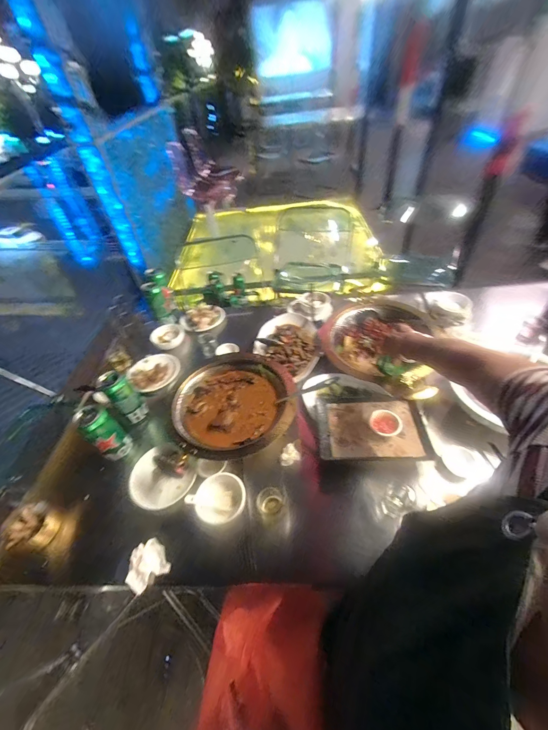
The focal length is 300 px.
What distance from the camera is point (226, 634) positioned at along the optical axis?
47.2 centimetres

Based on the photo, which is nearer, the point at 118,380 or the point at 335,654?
the point at 335,654

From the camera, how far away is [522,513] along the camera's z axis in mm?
219

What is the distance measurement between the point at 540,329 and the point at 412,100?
7.189ft

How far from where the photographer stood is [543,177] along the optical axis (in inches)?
78.38

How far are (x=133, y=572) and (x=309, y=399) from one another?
548mm

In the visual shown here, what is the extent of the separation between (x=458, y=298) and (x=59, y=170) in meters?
2.618

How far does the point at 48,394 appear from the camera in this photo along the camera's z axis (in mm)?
1517

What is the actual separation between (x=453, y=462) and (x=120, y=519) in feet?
2.602

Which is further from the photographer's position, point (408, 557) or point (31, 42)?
point (31, 42)

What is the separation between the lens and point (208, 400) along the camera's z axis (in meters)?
0.849

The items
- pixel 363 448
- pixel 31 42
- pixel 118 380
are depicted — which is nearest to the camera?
pixel 363 448

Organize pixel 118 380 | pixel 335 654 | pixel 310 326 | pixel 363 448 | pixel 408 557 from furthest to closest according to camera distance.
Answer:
pixel 310 326 → pixel 118 380 → pixel 363 448 → pixel 335 654 → pixel 408 557

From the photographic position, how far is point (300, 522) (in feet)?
2.191

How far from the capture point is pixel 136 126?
6.995 feet

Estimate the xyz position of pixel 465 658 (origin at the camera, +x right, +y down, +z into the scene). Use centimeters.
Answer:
(11.5, 17.7, 18.1)

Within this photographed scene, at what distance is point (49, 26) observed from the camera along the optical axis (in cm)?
146.2

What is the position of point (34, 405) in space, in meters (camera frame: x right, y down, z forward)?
(-1.164, 0.196, 1.462)

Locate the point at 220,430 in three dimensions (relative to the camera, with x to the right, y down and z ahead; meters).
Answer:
(-0.141, 0.174, 0.797)

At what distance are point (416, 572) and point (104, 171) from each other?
2.344m

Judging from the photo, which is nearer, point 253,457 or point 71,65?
point 253,457

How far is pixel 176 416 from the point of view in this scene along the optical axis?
0.791 m

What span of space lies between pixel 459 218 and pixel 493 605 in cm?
230.4
